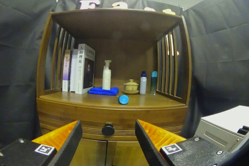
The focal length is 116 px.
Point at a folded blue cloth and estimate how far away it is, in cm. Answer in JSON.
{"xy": [103, 91], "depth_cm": 54.8}
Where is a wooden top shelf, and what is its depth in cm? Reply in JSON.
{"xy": [115, 17], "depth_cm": 42.2}
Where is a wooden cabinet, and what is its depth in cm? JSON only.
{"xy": [112, 110], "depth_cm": 32.5}
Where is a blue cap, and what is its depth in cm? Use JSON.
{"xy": [143, 74], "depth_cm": 57.9}
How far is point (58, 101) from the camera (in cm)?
34.5
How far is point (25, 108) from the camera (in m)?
0.769
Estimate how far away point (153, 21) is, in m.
0.429
